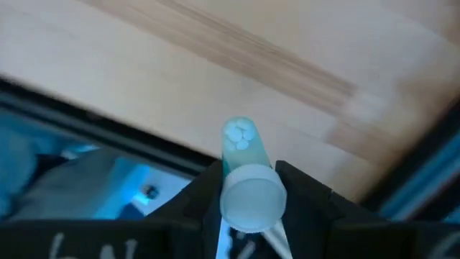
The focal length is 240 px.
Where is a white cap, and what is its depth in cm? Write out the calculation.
Pixel: (253, 197)
Edge pixels: (248, 233), (258, 165)
Span in the image = √((258 - 248)² + (233 - 165)²) = 69 px
Actual span ≈ 2.7 cm
Distance from the camera = focal length × actual span / span in the image = 240 × 2.7 / 69 = 9.4 cm
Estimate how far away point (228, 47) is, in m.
0.148
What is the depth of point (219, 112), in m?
0.170
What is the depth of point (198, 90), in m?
0.162
